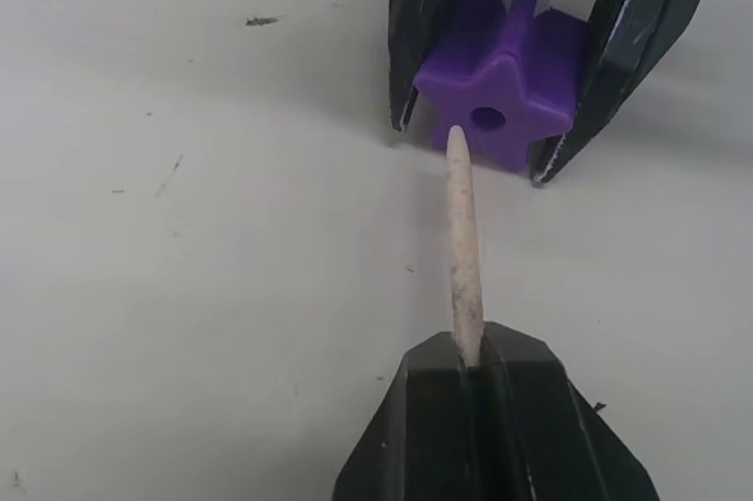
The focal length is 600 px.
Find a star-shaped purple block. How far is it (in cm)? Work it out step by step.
Location: (497, 77)
Edges: (437, 40), (577, 82)
Size in the image = sqrt((577 - 437)**2 + (82 - 40)**2) = 146 px
Actual size ~ 2.9 cm
Depth = focal length * actual size / size in the image = 600 * 2.9 / 146 = 11.9 cm
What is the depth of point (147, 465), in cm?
10.2
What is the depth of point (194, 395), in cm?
10.8
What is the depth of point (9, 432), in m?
0.10
